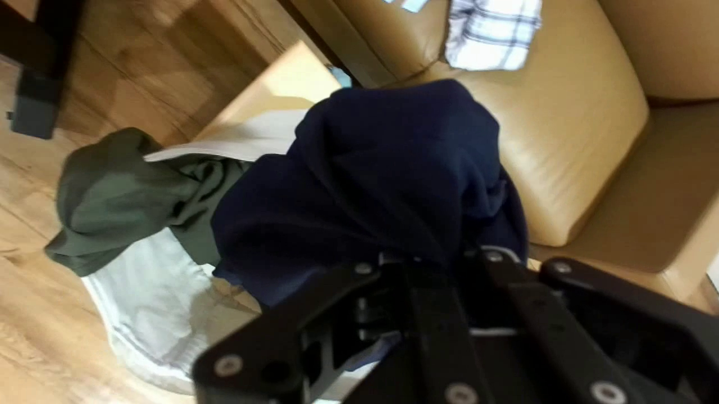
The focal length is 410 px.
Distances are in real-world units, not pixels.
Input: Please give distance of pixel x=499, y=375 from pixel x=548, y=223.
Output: About 104.7 cm.
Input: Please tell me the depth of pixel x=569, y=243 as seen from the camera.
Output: It's about 109.2 cm away.
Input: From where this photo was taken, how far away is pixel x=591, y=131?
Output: Pixel x=591, y=131 sits about 105.6 cm away.
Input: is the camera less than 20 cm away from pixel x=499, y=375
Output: Yep.
